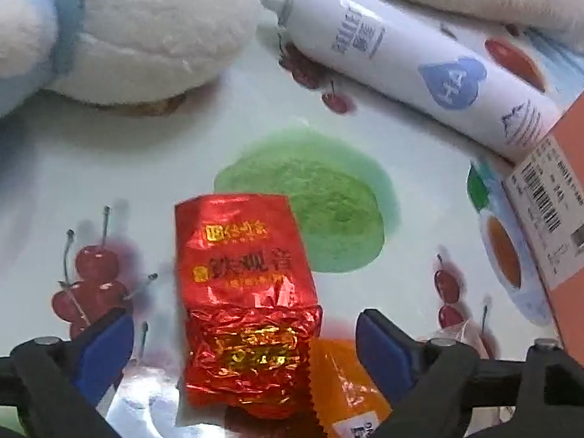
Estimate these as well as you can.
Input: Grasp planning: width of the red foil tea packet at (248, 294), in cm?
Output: 5.1 cm.
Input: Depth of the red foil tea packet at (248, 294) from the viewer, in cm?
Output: 17.9 cm.
